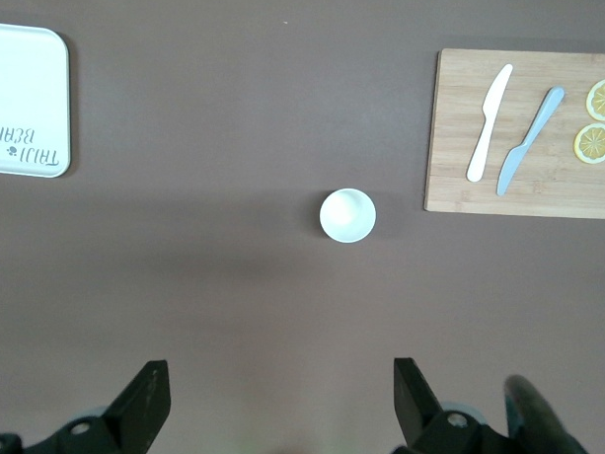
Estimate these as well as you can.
the spot at pixel <65, 177> distance to camera = 61 centimetres
the spot at pixel <435, 70> ↔ the spot at pixel <250, 118> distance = 29 centimetres
the spot at pixel <250, 118> distance from viewpoint = 59 centimetres
more distant: the spot at pixel <276, 401> or the spot at pixel <435, 70> = the spot at pixel <276, 401>
camera-to-spot at pixel <560, 396> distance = 66 centimetres
